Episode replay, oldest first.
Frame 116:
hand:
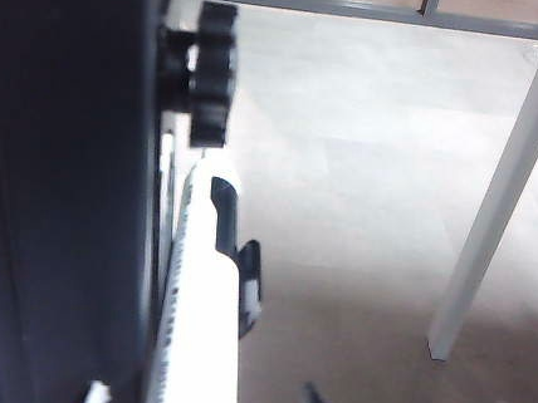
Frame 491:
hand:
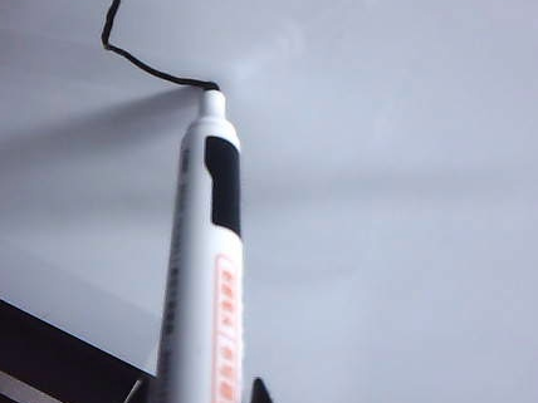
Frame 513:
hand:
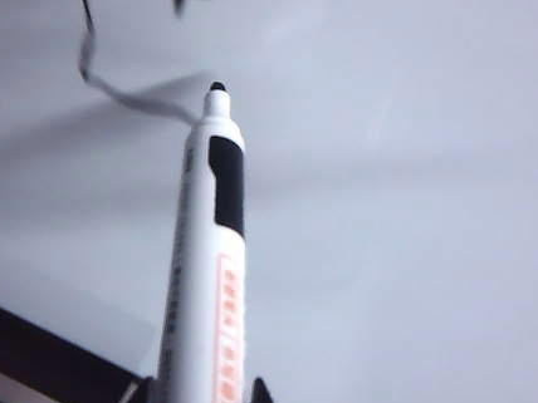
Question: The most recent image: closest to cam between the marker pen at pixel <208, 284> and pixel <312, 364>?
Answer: the marker pen at pixel <208, 284>

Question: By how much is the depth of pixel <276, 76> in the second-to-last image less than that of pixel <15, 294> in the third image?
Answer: 23.3 cm

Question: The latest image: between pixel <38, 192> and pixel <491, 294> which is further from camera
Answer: pixel <38, 192>

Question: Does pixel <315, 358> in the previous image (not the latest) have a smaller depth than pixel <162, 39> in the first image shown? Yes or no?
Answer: no

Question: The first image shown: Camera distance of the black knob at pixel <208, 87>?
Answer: approx. 8.9 cm

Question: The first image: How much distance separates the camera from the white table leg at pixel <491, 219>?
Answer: approx. 99.5 cm

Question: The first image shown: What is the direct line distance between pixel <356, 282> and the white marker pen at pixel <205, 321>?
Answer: approx. 124.9 cm

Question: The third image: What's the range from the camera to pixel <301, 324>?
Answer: approx. 27.2 cm

